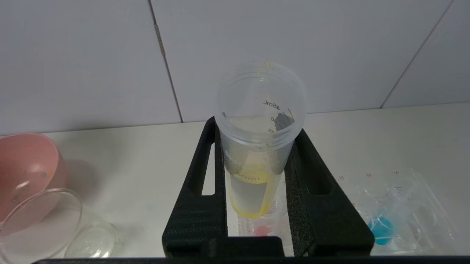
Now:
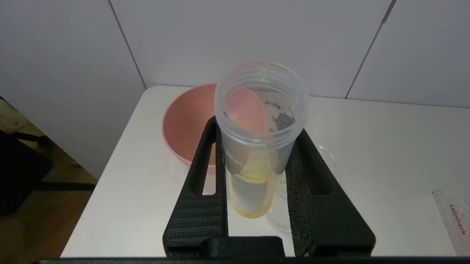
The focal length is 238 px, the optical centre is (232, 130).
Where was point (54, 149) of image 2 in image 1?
out of view
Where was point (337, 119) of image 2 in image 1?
[166, 146]
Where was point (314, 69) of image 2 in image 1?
[129, 102]
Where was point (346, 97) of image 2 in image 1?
[178, 122]
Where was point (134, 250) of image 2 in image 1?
out of view
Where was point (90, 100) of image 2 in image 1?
out of view
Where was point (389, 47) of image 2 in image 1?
[182, 75]
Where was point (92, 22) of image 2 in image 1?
out of view
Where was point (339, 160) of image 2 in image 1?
[156, 190]
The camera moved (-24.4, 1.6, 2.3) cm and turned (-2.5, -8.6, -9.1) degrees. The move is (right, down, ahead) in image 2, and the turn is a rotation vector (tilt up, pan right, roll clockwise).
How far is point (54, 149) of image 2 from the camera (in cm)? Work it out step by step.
Same point in image 1: out of view, so can't triangulate
Estimated depth ≈ 131.6 cm
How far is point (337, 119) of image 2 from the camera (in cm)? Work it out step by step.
Same point in image 1: (166, 146)
Lens distortion: small
Without the rotation = (166, 146) rotated by (2.5, 8.6, 9.1) degrees = (202, 128)
Parallax in x = 202 − 337 = -135 px
Pixels from centre = 202 − 232 = -30 px
Depth = (focal length × move right − pixels from centre × move ahead) ÷ parallax = (238 × (-24.4) − (-30) × 2.3) ÷ (-135) = (-5807.2 − (-69)) ÷ (-135) = -5738.2 ÷ (-135) = 42.5 cm
